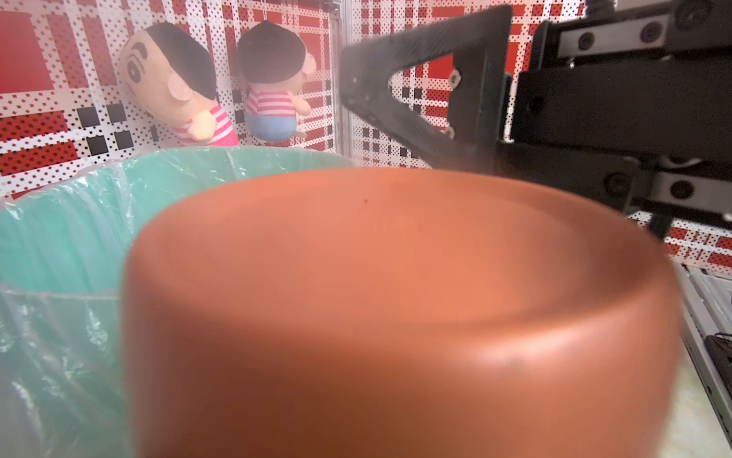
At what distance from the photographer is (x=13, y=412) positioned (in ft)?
0.47

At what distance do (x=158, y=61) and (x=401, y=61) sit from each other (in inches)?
15.26

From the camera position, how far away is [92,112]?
414 mm

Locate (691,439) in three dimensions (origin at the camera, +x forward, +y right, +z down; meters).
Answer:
(0.331, 0.356, 0.214)

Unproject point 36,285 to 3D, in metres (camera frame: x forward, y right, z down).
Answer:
(0.219, -0.207, 0.033)

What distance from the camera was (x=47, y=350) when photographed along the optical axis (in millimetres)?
142

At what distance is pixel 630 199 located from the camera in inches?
3.62

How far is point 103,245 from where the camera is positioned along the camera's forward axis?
0.862 feet

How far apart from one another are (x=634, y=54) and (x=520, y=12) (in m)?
0.61

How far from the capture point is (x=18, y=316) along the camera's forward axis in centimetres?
14.2

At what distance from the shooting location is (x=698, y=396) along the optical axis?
1.207 ft

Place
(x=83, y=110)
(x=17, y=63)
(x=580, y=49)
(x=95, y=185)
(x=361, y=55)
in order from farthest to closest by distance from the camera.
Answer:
(x=83, y=110) → (x=17, y=63) → (x=95, y=185) → (x=580, y=49) → (x=361, y=55)

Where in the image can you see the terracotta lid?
[396,321]

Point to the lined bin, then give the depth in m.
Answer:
(55, 223), 0.232 m

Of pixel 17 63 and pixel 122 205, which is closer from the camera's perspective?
pixel 122 205

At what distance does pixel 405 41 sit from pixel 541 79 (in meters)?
0.06

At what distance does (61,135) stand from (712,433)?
2.654 ft

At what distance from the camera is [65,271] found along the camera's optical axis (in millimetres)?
238

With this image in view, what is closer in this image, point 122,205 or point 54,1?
point 122,205
